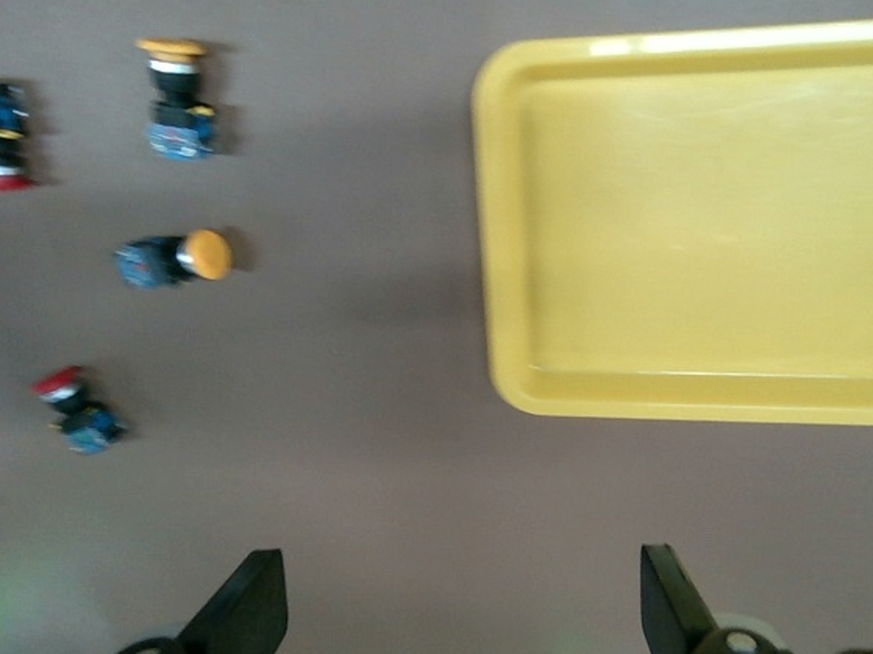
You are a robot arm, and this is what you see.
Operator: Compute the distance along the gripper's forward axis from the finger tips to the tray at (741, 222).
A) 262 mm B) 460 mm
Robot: A)
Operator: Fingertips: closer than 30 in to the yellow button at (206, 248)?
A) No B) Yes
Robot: B)
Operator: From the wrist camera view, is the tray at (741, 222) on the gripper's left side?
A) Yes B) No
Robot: B)
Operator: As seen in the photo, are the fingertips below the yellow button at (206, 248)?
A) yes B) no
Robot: A)
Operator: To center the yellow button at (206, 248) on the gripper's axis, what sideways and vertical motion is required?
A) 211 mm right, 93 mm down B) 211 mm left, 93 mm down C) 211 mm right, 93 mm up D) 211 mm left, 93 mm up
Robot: D)
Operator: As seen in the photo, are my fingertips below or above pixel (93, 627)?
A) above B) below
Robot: A)
